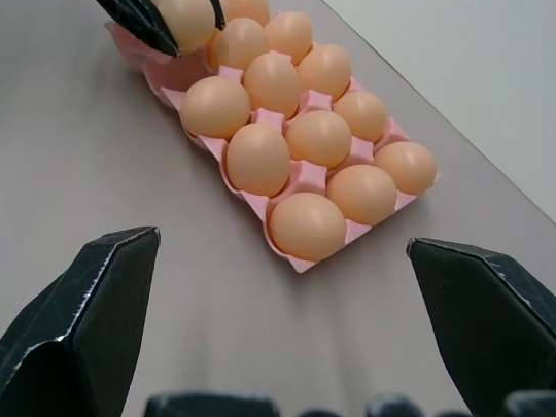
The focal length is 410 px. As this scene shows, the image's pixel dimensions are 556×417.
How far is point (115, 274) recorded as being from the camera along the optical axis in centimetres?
7.0

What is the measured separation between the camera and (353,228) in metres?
0.242

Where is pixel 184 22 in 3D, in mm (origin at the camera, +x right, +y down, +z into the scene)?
(-55, -110, 240)

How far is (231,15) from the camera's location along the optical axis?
32.4cm

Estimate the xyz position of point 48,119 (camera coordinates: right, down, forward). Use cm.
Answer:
(-15.3, -5.9, 26.4)

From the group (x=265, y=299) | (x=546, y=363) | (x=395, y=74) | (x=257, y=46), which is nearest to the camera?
(x=546, y=363)

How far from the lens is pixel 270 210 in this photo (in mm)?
238

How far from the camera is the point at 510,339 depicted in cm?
6.8

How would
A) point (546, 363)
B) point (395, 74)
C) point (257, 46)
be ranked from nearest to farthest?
1. point (546, 363)
2. point (257, 46)
3. point (395, 74)

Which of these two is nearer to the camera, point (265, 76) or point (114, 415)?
point (114, 415)

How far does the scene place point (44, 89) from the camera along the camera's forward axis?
0.911 feet

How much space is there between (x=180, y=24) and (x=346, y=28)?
0.752ft

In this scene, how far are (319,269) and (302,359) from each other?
58mm

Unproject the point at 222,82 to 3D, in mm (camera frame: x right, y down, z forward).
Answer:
(-34, -78, 255)

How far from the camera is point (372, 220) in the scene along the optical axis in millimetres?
246

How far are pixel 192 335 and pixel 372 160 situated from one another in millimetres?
159

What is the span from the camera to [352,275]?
256 mm

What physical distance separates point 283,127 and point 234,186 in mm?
59

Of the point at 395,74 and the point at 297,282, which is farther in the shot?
the point at 395,74

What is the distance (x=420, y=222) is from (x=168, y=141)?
0.186 metres

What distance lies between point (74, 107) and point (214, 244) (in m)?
0.141

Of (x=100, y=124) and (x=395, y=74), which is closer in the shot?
(x=100, y=124)

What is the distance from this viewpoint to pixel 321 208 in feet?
0.752
